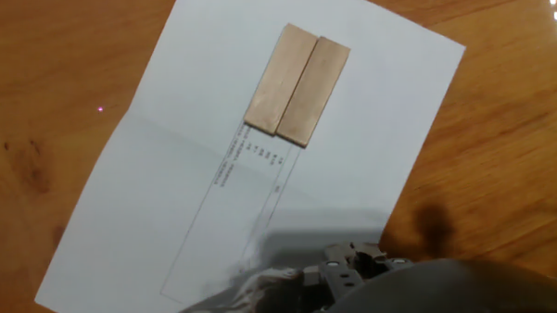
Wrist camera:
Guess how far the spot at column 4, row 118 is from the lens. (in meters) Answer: roughly 0.313 m
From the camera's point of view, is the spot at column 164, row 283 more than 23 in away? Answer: no
